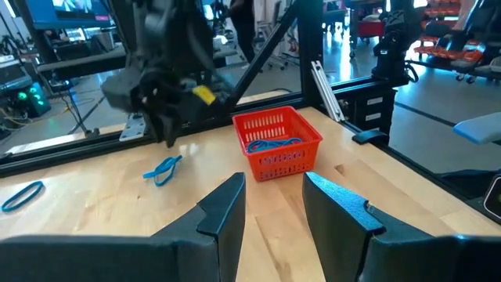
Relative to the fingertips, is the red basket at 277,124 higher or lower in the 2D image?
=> higher
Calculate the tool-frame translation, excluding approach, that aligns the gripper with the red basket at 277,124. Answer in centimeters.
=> right: 3.5, down: 7.4
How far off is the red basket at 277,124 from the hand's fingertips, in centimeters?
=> 37.8
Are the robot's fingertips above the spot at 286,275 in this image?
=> yes
